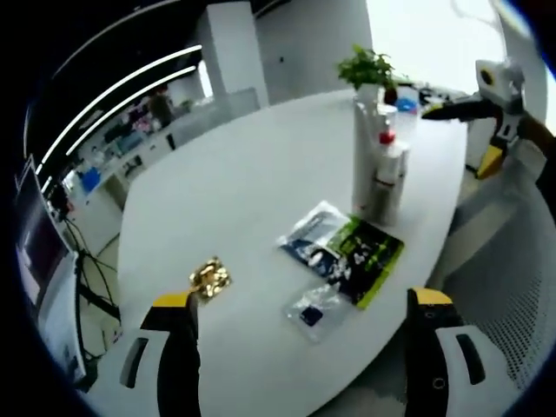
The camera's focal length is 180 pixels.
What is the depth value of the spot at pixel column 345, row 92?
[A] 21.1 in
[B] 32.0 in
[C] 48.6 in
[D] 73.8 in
C
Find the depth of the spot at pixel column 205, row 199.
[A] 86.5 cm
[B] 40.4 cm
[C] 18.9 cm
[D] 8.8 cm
B
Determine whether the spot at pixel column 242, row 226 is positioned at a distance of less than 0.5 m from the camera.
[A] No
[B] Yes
B
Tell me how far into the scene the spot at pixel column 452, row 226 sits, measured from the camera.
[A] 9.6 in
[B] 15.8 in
A
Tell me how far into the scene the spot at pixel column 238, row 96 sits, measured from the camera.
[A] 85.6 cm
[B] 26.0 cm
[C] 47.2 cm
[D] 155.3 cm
D
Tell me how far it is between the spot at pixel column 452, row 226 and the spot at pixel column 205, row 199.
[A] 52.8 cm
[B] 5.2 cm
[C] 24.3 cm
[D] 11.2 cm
A
